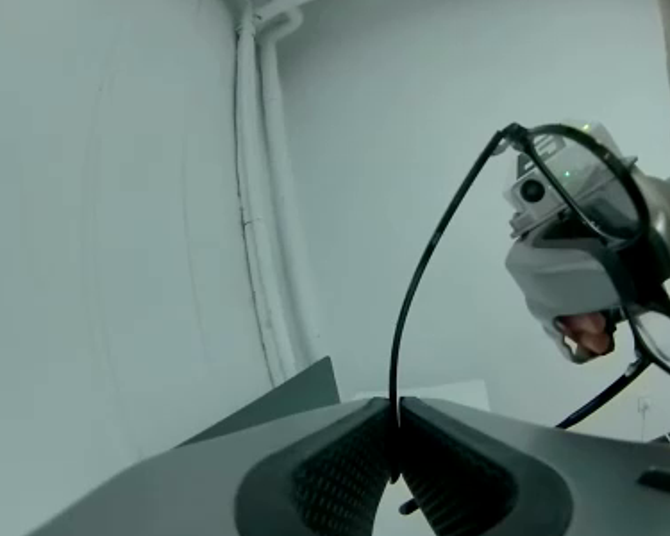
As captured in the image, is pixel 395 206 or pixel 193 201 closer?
pixel 193 201

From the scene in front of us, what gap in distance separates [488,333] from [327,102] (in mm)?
1298

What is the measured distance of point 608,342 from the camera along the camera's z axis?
0.103 m

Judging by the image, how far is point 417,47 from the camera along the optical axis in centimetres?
106.6

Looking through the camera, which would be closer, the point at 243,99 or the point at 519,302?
the point at 519,302

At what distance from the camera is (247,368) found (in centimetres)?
87.3

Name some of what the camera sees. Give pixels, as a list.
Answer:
- black-framed glasses (592, 206)

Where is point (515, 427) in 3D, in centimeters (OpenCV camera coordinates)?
(5.2, 4.9, 6.2)

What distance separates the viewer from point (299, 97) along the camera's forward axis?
50.36 inches

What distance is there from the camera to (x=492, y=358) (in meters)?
0.941

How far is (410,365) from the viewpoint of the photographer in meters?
1.062

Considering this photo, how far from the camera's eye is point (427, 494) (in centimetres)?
7.8

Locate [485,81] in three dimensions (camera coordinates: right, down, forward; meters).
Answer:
(0.642, -0.862, 0.948)

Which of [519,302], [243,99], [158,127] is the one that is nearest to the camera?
[158,127]

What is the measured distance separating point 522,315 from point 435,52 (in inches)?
50.82

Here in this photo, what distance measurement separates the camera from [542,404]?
0.851 m

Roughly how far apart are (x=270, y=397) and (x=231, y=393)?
136 millimetres

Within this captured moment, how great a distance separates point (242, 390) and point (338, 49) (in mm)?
1622
